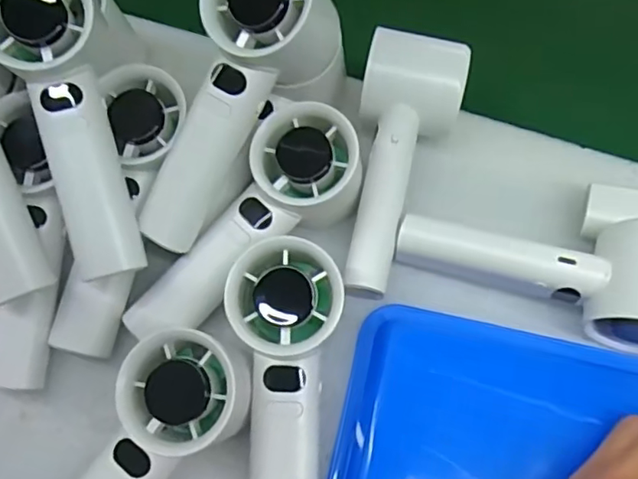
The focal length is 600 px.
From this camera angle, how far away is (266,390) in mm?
297

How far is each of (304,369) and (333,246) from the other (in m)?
0.094

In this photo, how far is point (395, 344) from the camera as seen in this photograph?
1.105 ft

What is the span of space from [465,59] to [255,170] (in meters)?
0.137

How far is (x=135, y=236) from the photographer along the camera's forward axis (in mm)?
312

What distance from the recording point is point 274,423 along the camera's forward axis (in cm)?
29.3

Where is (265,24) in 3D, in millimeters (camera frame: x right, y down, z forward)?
(-26, -104, 292)

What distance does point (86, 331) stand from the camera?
329 millimetres

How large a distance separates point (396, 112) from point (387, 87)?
1.6 centimetres

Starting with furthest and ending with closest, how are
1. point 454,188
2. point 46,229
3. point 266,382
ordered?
point 454,188
point 46,229
point 266,382

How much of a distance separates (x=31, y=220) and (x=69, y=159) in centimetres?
4.5

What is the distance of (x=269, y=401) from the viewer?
0.968ft

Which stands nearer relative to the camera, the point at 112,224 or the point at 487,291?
the point at 112,224

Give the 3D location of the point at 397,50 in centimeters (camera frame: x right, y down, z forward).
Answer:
(4.5, -10.8, 34.3)

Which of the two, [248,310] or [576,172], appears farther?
[576,172]

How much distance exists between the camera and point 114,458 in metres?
0.285

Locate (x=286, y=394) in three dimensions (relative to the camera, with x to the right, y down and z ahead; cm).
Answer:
(-1.6, 7.6, 29.5)

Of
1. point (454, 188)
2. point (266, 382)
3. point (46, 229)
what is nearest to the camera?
point (266, 382)

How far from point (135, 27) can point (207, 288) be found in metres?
0.187

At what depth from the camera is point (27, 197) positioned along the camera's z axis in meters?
0.323

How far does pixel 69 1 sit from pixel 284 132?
0.125 metres

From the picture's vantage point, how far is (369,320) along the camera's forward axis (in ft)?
1.115

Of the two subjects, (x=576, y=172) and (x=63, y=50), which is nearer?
(x=63, y=50)
